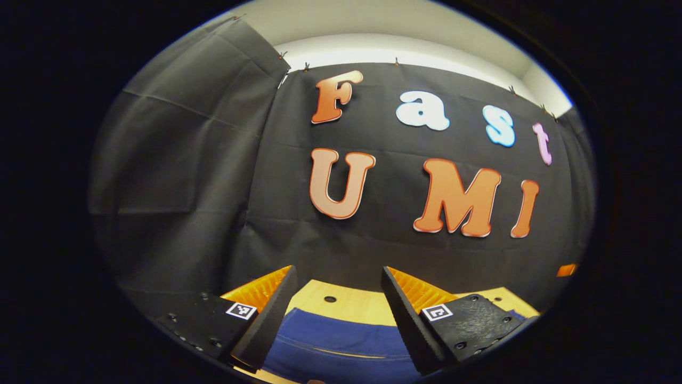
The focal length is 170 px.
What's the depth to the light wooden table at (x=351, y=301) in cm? 65.4
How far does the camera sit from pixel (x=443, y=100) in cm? 56.5
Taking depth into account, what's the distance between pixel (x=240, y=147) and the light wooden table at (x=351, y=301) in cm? 100.7
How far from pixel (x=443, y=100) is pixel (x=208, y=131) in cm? 107.9
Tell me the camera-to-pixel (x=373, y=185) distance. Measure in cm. 73.2
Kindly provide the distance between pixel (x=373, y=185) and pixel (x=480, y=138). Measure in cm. 58.9
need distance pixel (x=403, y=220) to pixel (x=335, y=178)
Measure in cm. 37.0
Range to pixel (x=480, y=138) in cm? 54.4
